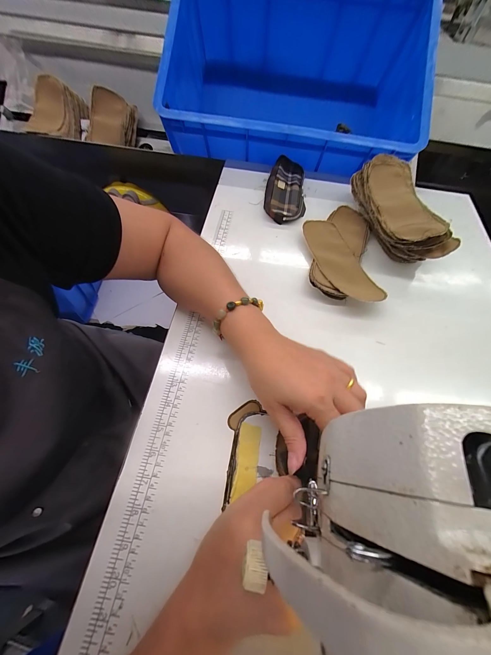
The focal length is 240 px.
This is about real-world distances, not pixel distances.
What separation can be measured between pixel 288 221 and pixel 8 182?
37.4cm

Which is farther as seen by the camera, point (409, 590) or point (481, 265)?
point (481, 265)

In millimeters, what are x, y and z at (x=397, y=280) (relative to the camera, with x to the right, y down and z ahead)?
(252, -77, 401)

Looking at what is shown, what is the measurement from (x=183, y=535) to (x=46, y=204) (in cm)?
32.5

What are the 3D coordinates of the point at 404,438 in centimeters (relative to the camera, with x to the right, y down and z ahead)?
(5.6, 3.9, 8.5)

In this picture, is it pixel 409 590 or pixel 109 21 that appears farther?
pixel 109 21

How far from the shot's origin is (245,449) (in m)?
0.268

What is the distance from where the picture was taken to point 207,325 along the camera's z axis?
0.338m

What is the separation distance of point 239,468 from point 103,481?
0.244 m

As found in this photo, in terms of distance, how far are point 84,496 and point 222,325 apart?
325 millimetres

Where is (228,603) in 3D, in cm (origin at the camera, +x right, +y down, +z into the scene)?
(-1.2, 19.0, 16.7)

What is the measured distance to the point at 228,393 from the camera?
300 mm

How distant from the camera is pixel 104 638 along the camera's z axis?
7.74 inches

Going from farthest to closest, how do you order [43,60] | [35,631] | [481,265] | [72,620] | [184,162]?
[43,60]
[35,631]
[184,162]
[481,265]
[72,620]

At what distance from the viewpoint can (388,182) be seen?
16.54 inches

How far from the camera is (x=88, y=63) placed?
650mm

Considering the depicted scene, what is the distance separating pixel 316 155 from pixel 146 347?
1.727ft

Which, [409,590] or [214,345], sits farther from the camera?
[214,345]

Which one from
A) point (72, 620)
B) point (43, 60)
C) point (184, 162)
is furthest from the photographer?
point (43, 60)

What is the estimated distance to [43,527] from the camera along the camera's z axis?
32.0cm

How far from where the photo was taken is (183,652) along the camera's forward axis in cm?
16.1

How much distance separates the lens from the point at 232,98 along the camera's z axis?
2.273 ft

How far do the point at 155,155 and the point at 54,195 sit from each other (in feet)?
1.380
